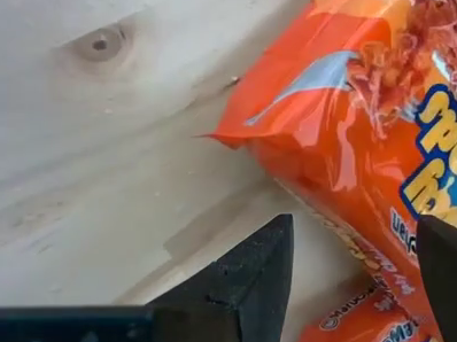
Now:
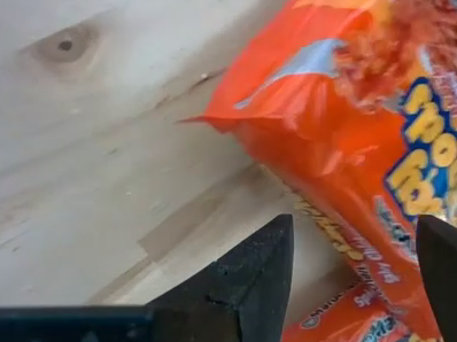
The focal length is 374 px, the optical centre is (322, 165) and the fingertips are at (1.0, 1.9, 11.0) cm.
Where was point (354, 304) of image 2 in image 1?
[374, 308]
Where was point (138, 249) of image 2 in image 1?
[162, 252]
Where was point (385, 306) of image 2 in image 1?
[404, 312]
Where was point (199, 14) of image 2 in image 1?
[231, 15]
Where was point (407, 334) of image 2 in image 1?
[425, 341]
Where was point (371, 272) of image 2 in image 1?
[388, 282]
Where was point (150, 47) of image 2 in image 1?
[184, 48]
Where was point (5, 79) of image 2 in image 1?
[39, 78]
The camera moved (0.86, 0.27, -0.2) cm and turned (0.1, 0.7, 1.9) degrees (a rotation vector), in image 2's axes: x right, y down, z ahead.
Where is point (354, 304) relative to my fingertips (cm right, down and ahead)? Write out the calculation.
Same point in image 1: (374, 308)
Lens distortion: small
Without the rotation = (374, 308) rotated by (-0.1, -0.7, -1.9) degrees = (374, 307)
Disparity in x = 374 - 354 = 20 px
Pixels from centre = 374 - 322 = 52 px
Depth = (focal length · move right - pixels from centre · move ahead) / disparity = (374 · 0.86 - 52 · (-0.2)) / 20 = (321.64 - (-10.4)) / 20 = 332.04 / 20 = 16.6 cm
Right of the camera = (x - centre x) · depth / focal length = (354 - 322) · 16.6 / 374 = 1.4 cm
Down from the camera = (y - centre y) · depth / focal length = (304 - 165) · 16.6 / 374 = 6.2 cm
Offset = (right, down, depth) - fingertips = (1.4, 6.2, 16.6) - (1.0, 1.9, 11.0) = (0.4, 4.3, 5.6) cm
Between the fingers? no
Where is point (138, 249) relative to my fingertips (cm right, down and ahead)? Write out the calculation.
Same point in image 1: (162, 252)
Lens distortion: small
Without the rotation = (162, 252) rotated by (-0.1, -0.7, -1.9) degrees = (160, 259)
Disparity in x = 160 - 138 = 22 px
Pixels from centre = 160 - 322 = -162 px
Depth = (focal length · move right - pixels from centre · move ahead) / disparity = (374 · 0.86 - (-162) · (-0.2)) / 22 = (321.64 - 32.4) / 22 = 289.24 / 22 = 13.1 cm
Right of the camera = (x - centre x) · depth / focal length = (138 - 322) · 13.1 / 374 = -6.4 cm
Down from the camera = (y - centre y) · depth / focal length = (249 - 165) · 13.1 / 374 = 2.9 cm
Offset = (right, down, depth) - fingertips = (-6.4, 2.9, 13.1) - (1.0, 1.9, 11.0) = (-7.4, 1.0, 2.1) cm
Between the fingers? no
